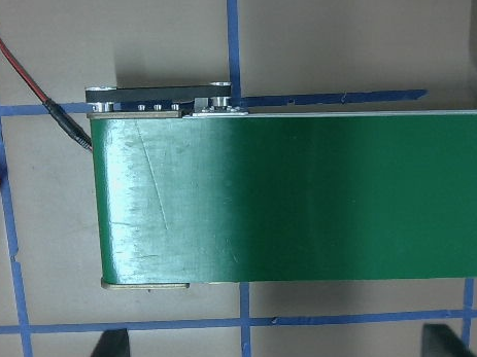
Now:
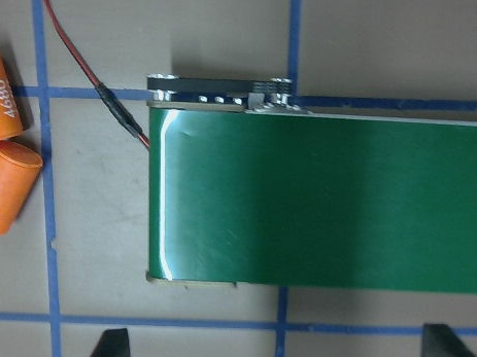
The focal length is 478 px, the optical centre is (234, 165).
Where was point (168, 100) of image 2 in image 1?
[107, 111]
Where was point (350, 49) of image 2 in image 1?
[288, 49]
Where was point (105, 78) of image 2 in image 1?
[53, 94]
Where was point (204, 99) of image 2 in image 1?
[142, 107]
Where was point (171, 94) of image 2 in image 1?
[110, 105]
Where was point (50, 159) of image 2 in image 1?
[7, 176]
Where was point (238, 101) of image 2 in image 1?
[176, 107]
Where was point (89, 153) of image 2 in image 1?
[44, 167]
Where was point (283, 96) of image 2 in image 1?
[223, 98]
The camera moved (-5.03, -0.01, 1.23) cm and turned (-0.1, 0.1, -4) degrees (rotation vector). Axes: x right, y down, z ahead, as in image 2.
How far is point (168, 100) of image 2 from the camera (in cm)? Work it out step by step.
In image 1: (107, 111)
Lens distortion: small
With the camera's turn undone = (107, 111) rotated by (0.1, -0.1, 4) degrees = (110, 101)
Disparity in x = 110 - 168 = -58 px
Pixels from centre = 110 - 234 = -124 px
Depth = (focal length * move right - pixels from centre * move ahead) / disparity = (478 * (-5.03) - (-124) * 1.23) / (-58) = (-2404.34 - (-152.52)) / (-58) = -2251.82 / (-58) = 38.8 cm
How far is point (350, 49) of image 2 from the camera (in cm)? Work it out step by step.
In image 1: (288, 49)
Lens distortion: small
With the camera's turn undone = (288, 49) rotated by (0.1, -0.1, 4) degrees = (295, 52)
Disparity in x = 295 - 350 = -55 px
Pixels from centre = 295 - 234 = 61 px
Depth = (focal length * move right - pixels from centre * move ahead) / disparity = (478 * (-5.03) - 61 * 1.23) / (-55) = (-2404.34 - 75.03) / (-55) = -2479.37 / (-55) = 45.1 cm
